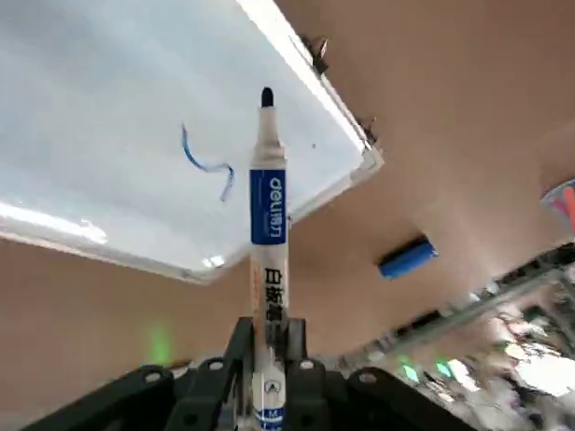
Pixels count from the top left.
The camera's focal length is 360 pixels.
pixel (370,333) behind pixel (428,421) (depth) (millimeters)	1023
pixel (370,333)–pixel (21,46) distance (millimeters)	1086
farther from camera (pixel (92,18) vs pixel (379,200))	pixel (379,200)
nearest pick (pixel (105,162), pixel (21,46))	pixel (21,46)
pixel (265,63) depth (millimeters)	284
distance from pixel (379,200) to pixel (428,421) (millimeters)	451
